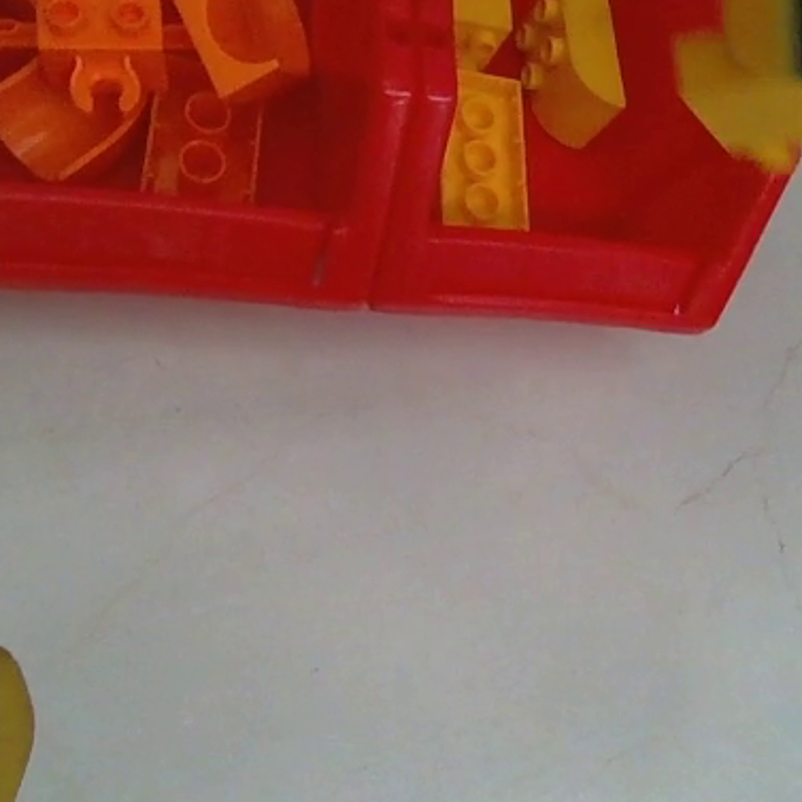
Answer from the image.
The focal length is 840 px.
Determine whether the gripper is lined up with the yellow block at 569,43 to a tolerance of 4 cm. No.
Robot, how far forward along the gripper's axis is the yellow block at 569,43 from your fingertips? 23.7 cm.
